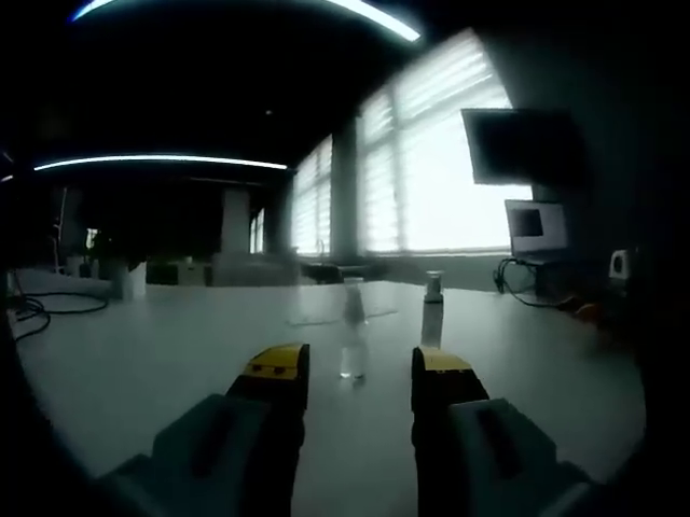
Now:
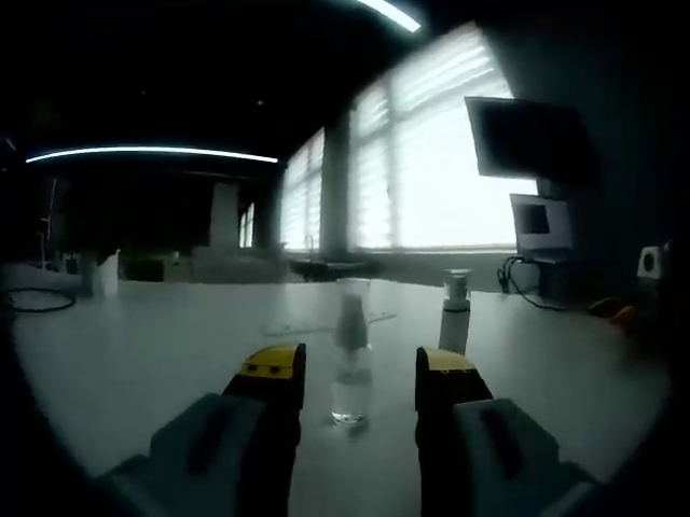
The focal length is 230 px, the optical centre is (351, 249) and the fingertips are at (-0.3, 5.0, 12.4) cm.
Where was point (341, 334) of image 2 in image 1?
[345, 332]
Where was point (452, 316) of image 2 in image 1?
[430, 309]
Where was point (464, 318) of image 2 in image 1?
[438, 311]
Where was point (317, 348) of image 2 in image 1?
[322, 348]
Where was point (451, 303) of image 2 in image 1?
[429, 297]
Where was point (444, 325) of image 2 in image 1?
[425, 318]
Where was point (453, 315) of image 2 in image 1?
[431, 307]
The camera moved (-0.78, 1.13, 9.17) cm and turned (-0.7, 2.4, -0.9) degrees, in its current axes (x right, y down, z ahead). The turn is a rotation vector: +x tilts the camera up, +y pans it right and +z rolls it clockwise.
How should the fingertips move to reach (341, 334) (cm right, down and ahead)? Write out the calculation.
In image 1: (345, 332)
Lens distortion: small
Corrected for the turn = (345, 332) rotated by (0.7, -2.4, 0.9) degrees = (334, 329)
Shift in x = 334 - 341 = -7 px, too small to triangulate
Estimated depth ≈ 14.5 cm
Right of the camera ≈ -0.7 cm
Down from the camera ≈ 5.7 cm
From the fingertips = (right, down, depth) - fingertips = (-0.7, 5.7, 14.5) - (-0.3, 5.0, 12.4) = (-0.4, 0.7, 2.1) cm
Is that point where the fingertips would close? no
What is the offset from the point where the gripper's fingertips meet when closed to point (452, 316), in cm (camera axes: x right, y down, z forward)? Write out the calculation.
In image 1: (430, 309)
Lens distortion: too large to triangulate
Estimated depth ≈ 21.3 cm
Right of the camera ≈ 10.4 cm
Down from the camera ≈ 6.9 cm
From the fingertips = (right, down, depth) - fingertips = (10.4, 6.9, 21.3) - (-0.3, 5.0, 12.4) = (10.7, 1.9, 8.9) cm
Is that point where the fingertips would close? no
